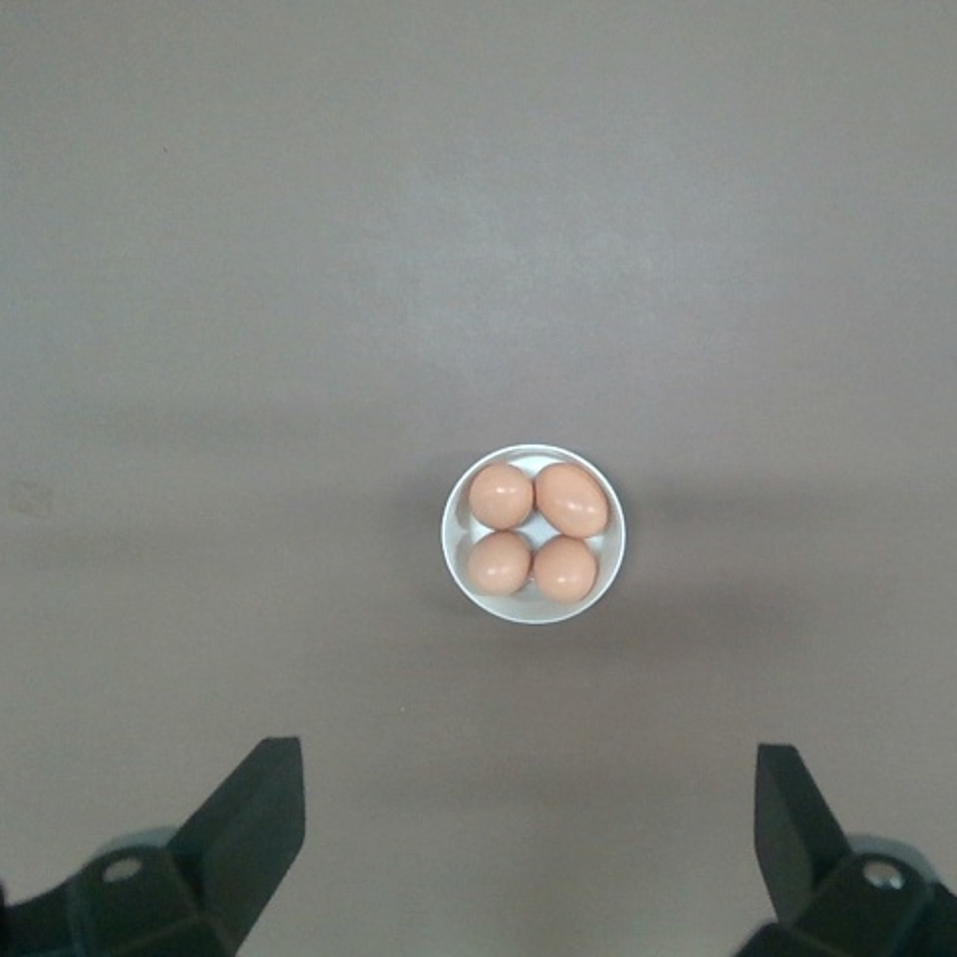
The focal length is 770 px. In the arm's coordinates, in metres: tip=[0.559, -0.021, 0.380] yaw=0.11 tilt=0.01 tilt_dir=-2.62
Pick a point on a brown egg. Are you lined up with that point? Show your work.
Brown egg: pixel (571, 499)
Spot straight below the gripper: (569, 511)
Error right in the image ≈ 0.001 m
Error up in the image ≈ 0.008 m
Image right, in the arm's axes = (cos(yaw), sin(yaw)) = (cos(0.11), sin(0.11)) = (0.994, 0.110)
Image up, in the arm's axes = (-sin(yaw), cos(yaw)) = (-0.110, 0.994)
Move = error right × image right + error up × image up = 0.001 × (0.994, 0.110) + 0.008 × (-0.110, 0.994) = (0.000, 0.008) m
Goal = tip + move = (0.559, -0.021) + (0.000, 0.008) = (0.559, -0.013) m
Distance to move = √(0.000² + 0.008²) = 0.008 m
Lined up (within 0.02 m)? 0.008 < 0.02, so yes
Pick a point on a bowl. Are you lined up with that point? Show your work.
Bowl: pixel (527, 607)
Spot straight below the gripper: (569, 511)
Error right in the image ≈ -0.029 m
Error up in the image ≈ -0.065 m
Image right, in the arm's axes = (cos(yaw), sin(yaw)) = (cos(0.11), sin(0.11)) = (0.994, 0.110)
Image up, in the arm's axes = (-sin(yaw), cos(yaw)) = (-0.110, 0.994)
Move = error right × image right + error up × image up = -0.029 × (0.994, 0.110) + (-0.065) × (-0.110, 0.994) = (-0.022, -0.068) m
Goal = tip + move = (0.559, -0.021) + (-0.022, -0.068) = (0.537, -0.089) m
Distance to move = √((-0.022)² + (-0.068)²) = 0.071 m
Lined up (within 0.02 m)? 0.071 ≥ 0.02, so no
